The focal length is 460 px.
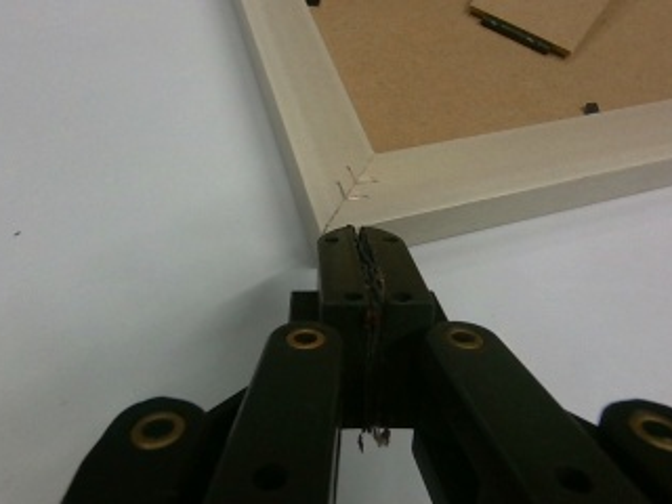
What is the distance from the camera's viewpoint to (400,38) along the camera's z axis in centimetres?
18.7

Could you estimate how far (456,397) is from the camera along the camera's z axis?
63 millimetres

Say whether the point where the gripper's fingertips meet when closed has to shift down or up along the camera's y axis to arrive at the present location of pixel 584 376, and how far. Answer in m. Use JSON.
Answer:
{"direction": "down", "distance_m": 0.026}

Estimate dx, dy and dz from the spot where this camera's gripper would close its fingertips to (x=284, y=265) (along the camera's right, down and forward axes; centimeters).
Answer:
(-2.0, -0.4, 2.0)

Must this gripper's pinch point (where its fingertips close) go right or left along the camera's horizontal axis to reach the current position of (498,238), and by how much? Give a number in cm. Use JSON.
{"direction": "right", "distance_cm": 4.6}

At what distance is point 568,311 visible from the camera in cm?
13.5

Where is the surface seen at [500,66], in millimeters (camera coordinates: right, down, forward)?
(65, -74, 184)

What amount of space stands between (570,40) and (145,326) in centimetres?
19.4

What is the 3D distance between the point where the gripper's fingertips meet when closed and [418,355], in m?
0.039

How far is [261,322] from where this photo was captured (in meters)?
0.125

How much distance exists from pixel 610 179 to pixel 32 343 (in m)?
0.174

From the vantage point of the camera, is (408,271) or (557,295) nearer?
(408,271)

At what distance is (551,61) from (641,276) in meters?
0.095

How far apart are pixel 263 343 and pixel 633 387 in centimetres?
10.0

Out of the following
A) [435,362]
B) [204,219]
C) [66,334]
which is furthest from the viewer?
[204,219]

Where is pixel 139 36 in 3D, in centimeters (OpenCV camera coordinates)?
(-7.8, -8.5, 17.6)

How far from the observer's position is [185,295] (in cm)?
12.6

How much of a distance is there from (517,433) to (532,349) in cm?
8.0

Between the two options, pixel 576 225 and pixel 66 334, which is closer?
pixel 66 334

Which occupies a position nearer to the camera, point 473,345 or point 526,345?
point 473,345

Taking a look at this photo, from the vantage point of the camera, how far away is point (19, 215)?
134 millimetres

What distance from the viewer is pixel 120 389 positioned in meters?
0.112

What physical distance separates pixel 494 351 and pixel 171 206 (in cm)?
10.7

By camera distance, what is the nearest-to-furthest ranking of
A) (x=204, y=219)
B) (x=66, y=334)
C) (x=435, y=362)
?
(x=435, y=362)
(x=66, y=334)
(x=204, y=219)

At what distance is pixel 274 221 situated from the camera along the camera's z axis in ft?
0.462

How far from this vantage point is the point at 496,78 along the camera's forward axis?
0.591 ft

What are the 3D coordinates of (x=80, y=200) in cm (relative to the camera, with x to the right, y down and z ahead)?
(-8.0, -1.6, 13.8)
